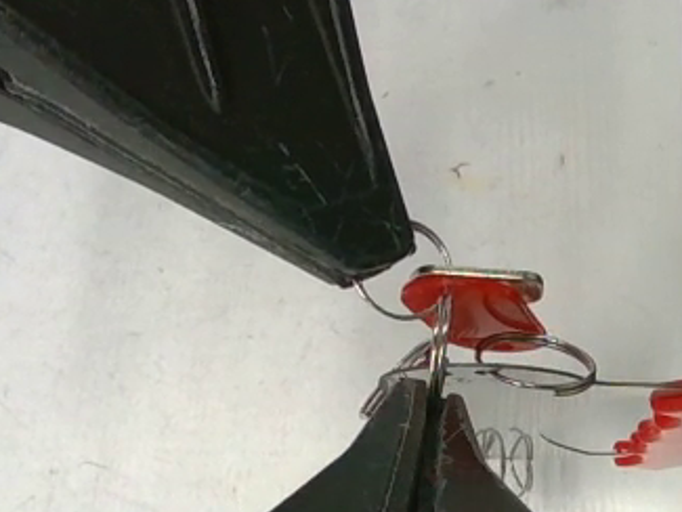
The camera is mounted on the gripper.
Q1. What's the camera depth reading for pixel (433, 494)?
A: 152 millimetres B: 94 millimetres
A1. B

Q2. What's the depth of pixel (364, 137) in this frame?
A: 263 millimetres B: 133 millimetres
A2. B

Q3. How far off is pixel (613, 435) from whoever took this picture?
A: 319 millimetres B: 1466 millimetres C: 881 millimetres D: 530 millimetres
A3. A

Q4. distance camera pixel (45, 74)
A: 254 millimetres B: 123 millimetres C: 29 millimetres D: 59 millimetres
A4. B

